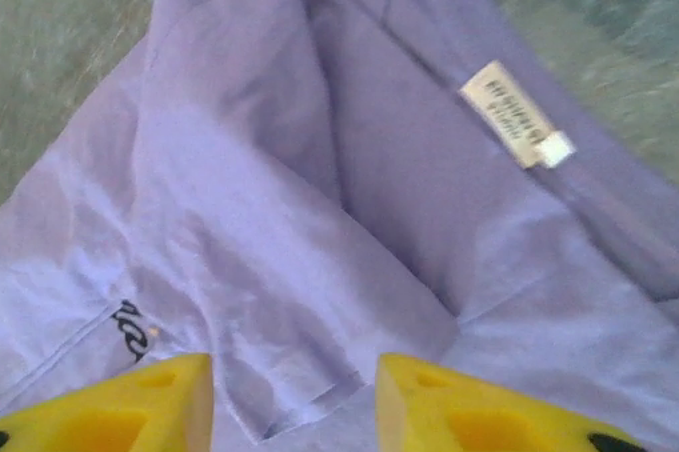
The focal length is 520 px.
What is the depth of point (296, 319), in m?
0.238
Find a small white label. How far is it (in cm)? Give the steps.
Location: (492, 92)
Edges: (475, 75), (555, 164)
Span in the image = sqrt((555 - 475)^2 + (164 - 75)^2) = 120 px
Physical span ≈ 4.5 cm
Depth = focal length * physical span / span in the image = 520 * 4.5 / 120 = 19.5 cm
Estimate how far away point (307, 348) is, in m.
0.238
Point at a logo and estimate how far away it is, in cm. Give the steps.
Location: (124, 316)
Edges: (121, 306), (145, 353)
Span in the image = sqrt((145 - 121)^2 + (353 - 306)^2) = 53 px
Physical span ≈ 2.9 cm
Depth = focal length * physical span / span in the image = 520 * 2.9 / 53 = 28.5 cm
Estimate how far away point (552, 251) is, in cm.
19.3
